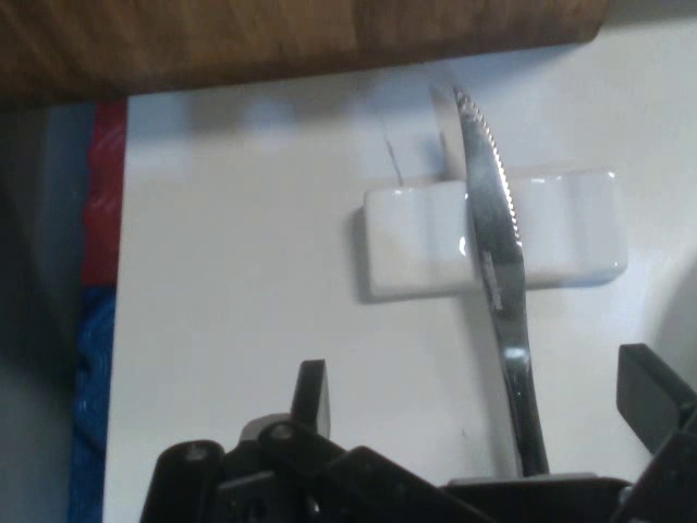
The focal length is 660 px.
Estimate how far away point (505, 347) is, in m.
0.260
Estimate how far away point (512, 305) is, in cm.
26.0
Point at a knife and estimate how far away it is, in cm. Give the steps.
Position in the image: (499, 251)
Opposite edges: (485, 283), (524, 276)
Apparent size = √((524 - 485)² + (283 - 276)²) = 40 px
Actual size ≈ 1.6 cm
Depth = focal length × actual size / apparent size = 660 × 1.6 / 40 = 26.4 cm
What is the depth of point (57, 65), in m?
0.290
